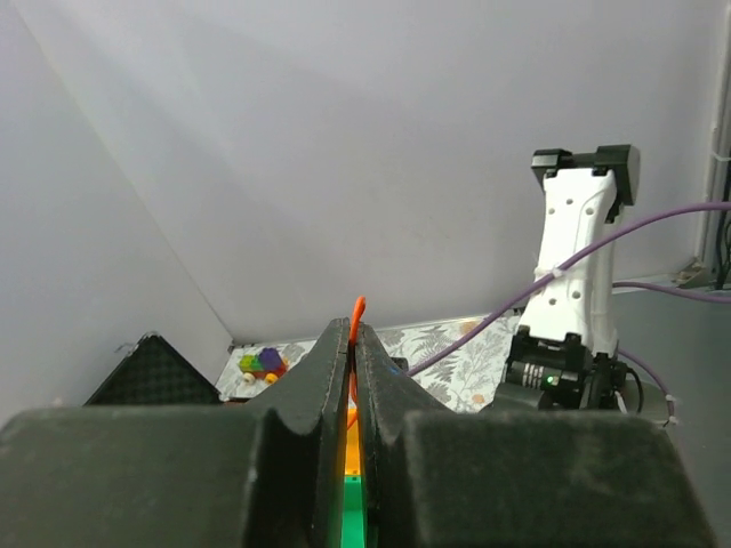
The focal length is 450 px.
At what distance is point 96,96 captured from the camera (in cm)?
81.0

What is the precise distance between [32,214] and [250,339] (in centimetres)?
56.9

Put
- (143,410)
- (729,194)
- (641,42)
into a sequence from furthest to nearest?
(729,194)
(641,42)
(143,410)

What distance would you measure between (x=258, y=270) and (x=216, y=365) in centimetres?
27.7

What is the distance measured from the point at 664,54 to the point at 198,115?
0.74 metres

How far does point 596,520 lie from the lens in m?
0.03

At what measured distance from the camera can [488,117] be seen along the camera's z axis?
723mm

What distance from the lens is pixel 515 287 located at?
3.004ft

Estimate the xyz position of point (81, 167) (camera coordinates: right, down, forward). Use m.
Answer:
(-0.506, -0.204, 0.816)

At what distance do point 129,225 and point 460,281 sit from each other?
0.69 m

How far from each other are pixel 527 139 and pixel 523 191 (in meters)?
0.09

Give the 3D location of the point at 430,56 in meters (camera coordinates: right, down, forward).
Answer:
(0.113, -0.340, 0.682)

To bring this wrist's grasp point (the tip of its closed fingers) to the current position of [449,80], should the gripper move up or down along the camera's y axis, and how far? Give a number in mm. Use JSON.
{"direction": "up", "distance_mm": 328}

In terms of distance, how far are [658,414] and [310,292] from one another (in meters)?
0.68

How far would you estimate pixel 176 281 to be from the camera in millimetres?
1004

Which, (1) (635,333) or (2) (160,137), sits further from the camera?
(2) (160,137)

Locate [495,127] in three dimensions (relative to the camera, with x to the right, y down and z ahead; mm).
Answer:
(227, -247, 730)

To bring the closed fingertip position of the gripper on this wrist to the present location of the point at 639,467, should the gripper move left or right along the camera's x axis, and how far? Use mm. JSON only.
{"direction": "right", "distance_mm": 21}

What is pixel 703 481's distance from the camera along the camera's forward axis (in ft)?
1.84

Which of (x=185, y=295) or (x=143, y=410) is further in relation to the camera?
(x=185, y=295)

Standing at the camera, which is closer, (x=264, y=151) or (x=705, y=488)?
(x=705, y=488)

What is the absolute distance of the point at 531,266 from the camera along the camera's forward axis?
883mm

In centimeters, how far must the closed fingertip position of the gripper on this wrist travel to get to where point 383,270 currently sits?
79.8

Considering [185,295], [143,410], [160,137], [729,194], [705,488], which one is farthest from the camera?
[185,295]

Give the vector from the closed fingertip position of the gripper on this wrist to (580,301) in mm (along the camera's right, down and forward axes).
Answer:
(211, 4, 266)

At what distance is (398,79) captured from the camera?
71.0 cm

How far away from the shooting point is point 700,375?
67.1 cm
